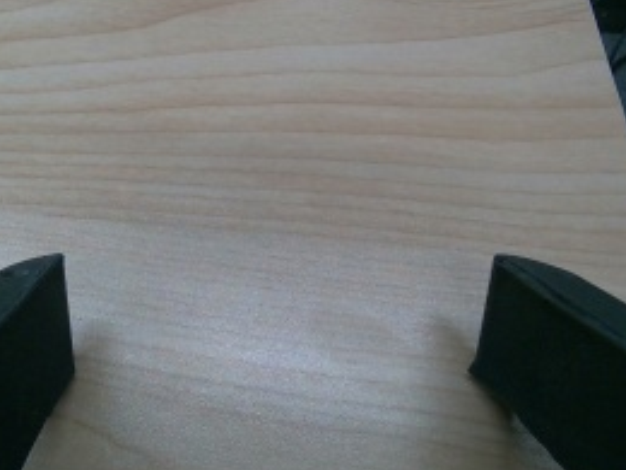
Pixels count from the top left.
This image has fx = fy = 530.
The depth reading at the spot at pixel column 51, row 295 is 7.6 cm.
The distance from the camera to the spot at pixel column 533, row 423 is 8.2 cm.
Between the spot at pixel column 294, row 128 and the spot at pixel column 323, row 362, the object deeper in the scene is the spot at pixel column 294, row 128.
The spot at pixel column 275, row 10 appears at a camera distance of 15.6 cm.
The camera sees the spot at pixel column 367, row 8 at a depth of 16.0 cm.
